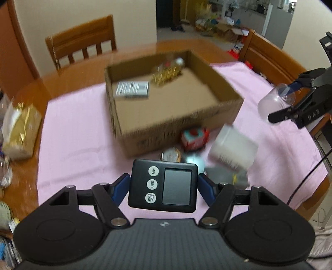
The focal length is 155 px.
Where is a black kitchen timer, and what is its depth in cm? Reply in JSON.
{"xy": [163, 185], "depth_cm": 13.5}
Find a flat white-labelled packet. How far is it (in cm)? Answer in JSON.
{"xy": [132, 89], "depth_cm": 36.4}
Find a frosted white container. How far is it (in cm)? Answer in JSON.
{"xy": [232, 150], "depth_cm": 25.3}
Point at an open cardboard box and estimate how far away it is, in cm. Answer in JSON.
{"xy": [170, 128], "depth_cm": 25.7}
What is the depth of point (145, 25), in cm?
167.6
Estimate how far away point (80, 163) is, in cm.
28.1
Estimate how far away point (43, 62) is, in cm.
146.5
